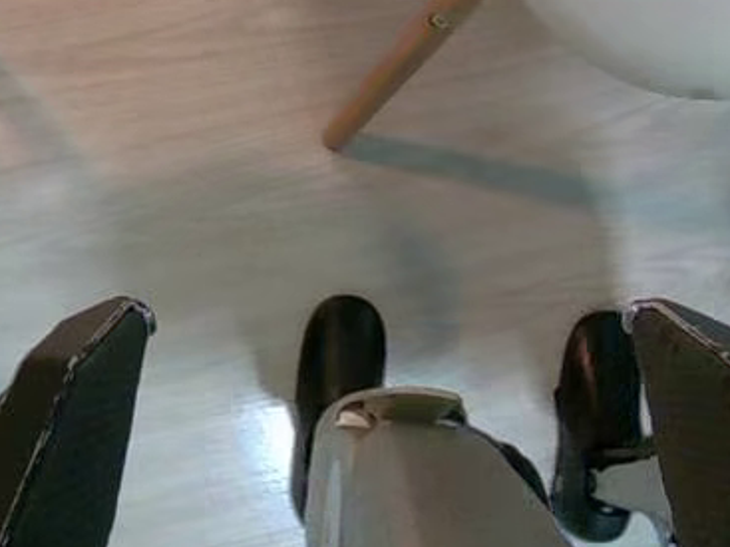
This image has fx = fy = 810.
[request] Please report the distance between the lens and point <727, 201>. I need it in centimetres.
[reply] Depth: 74.3cm.
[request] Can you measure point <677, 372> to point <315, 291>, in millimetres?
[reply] Somewhere around 590mm.
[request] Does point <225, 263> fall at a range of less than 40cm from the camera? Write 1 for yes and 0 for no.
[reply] 0
